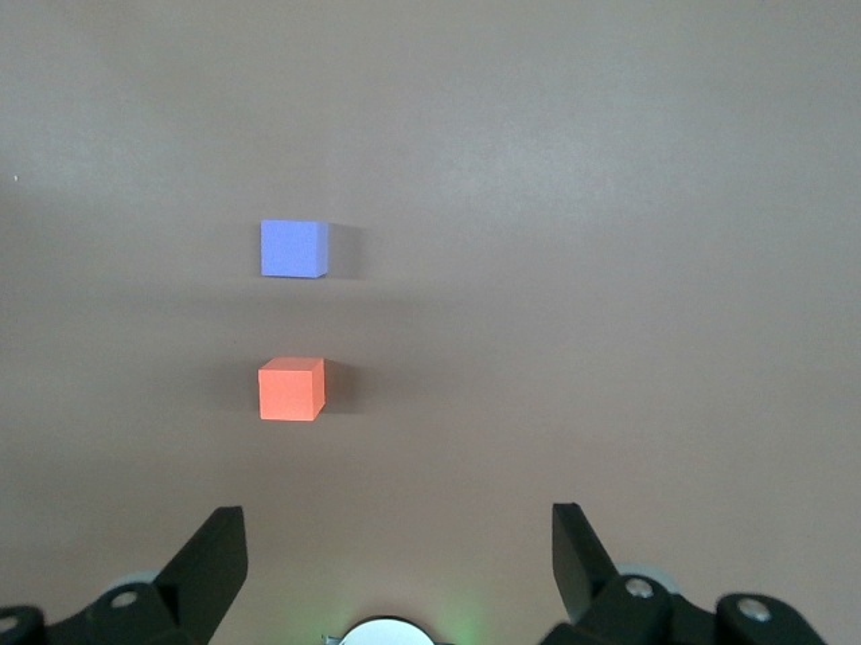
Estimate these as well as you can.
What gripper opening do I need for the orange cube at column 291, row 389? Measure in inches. 3.1 in.
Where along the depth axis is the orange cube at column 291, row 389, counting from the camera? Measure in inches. 23.4 in.
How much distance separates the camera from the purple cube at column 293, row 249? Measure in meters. 0.559 m.
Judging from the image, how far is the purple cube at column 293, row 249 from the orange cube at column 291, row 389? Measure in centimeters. 15.9 cm.
